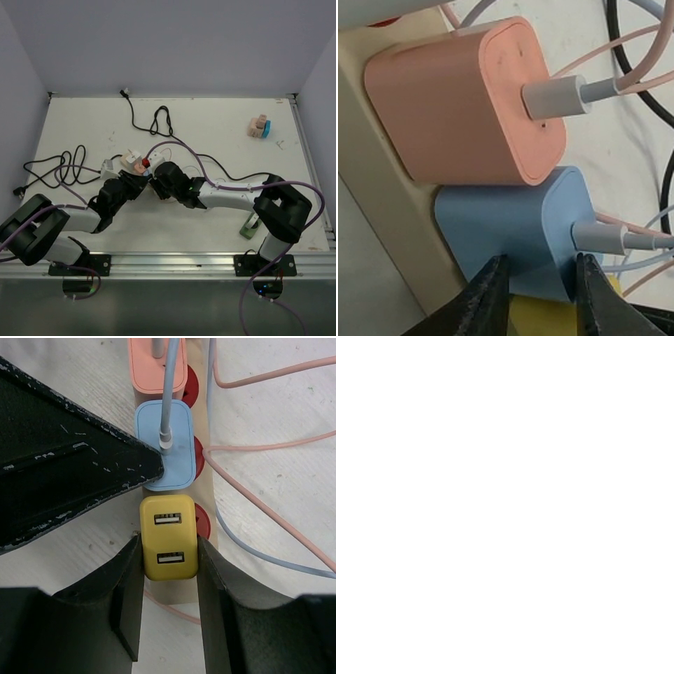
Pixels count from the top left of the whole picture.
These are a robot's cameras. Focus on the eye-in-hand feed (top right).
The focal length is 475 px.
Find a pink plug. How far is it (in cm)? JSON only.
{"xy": [465, 98], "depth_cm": 11.5}
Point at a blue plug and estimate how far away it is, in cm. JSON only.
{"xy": [502, 226], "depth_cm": 13.7}
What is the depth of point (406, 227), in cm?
15.7
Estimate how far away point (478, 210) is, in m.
0.140
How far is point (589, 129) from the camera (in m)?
0.312
